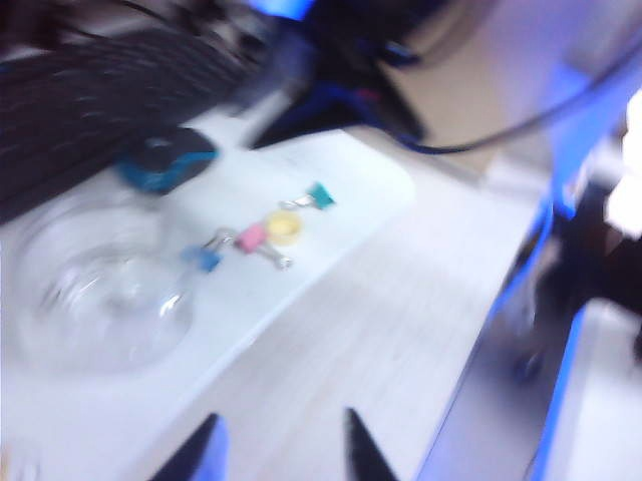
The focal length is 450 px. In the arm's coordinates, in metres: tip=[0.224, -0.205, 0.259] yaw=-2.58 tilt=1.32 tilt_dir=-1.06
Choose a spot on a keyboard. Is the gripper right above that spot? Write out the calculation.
Keyboard: pixel (74, 102)
Going straight down, the gripper lands: below the picture
Offset right in the picture ~ -0.201 m
Offset up in the picture ~ 0.340 m
Picture right, in the arm's axes = (cos(yaw), sin(yaw)) = (cos(-2.58), sin(-2.58)) = (-0.846, -0.533)
Picture up, in the arm's axes = (-sin(yaw), cos(yaw)) = (0.533, -0.846)
Move = offset right * picture right + offset up * picture up = -0.201 * (-0.846, -0.533) + 0.340 * (0.533, -0.846) = (0.351, -0.181) m
Target = tip + move = (0.224, -0.205) + (0.351, -0.181) = (0.575, -0.386) m
Distance to move = sqrt(0.351**2 + (-0.181)**2) = 0.395 m
Lined up (within 0.02 m)? 0.395 >= 0.02, so no
